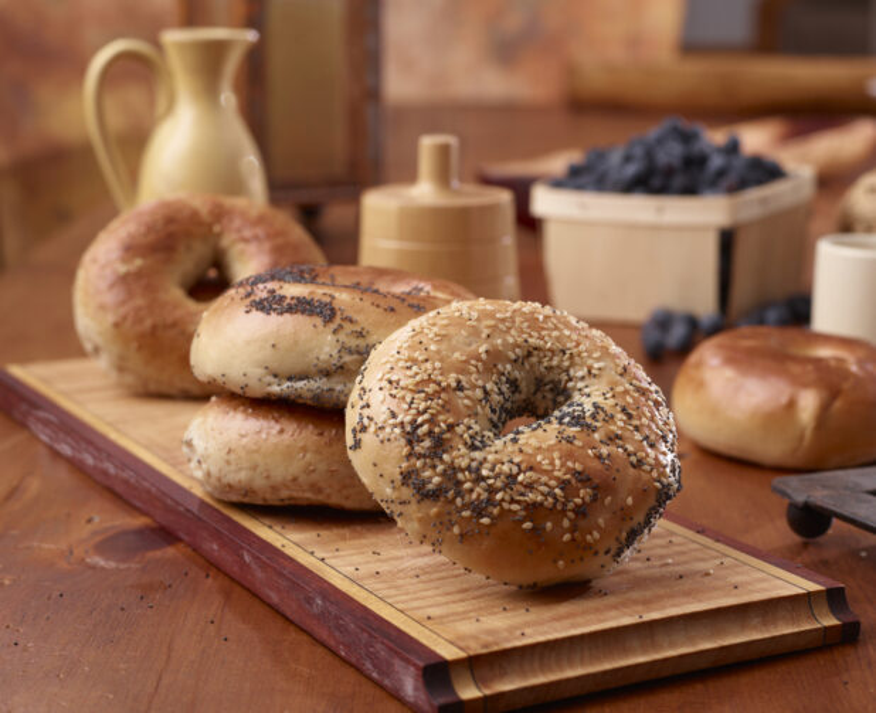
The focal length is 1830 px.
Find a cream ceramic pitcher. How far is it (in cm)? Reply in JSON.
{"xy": [182, 118], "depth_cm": 96.6}
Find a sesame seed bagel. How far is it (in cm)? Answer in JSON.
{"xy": [525, 468], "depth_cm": 63.2}
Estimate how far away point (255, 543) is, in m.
0.67
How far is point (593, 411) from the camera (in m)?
0.65
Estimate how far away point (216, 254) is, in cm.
83.2
